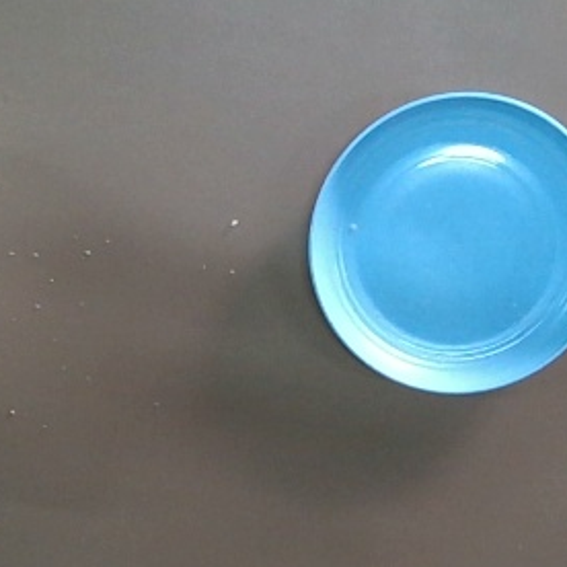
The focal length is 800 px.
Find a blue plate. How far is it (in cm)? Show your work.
Position in the image: (461, 231)
Edges: (461, 93), (461, 391)
Size in pixels = 391 - 93 = 298 px
Physical size ~ 19.7 cm
Depth = focal length * physical size / size in pixels = 800 * 19.7 / 298 = 52.9 cm
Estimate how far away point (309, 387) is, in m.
0.57
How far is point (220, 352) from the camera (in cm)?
56.7
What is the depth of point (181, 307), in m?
0.56
